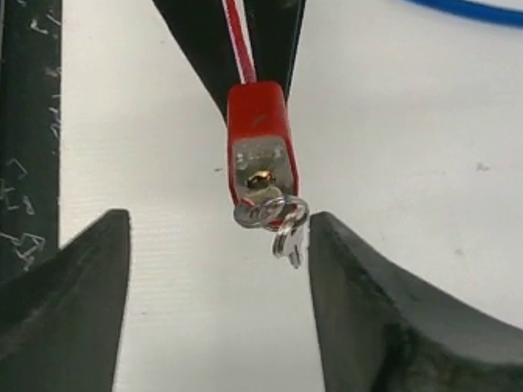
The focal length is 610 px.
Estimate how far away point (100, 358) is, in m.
0.114
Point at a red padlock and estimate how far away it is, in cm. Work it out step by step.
Position in the image: (259, 137)
Edge pixels: (227, 145), (290, 136)
Apparent size = √((290 - 227)² + (145 - 136)²) = 64 px
Actual size ≈ 1.7 cm
Depth = focal length × actual size / apparent size = 610 × 1.7 / 64 = 16.2 cm
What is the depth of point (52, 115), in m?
0.396
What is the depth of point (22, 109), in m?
0.398
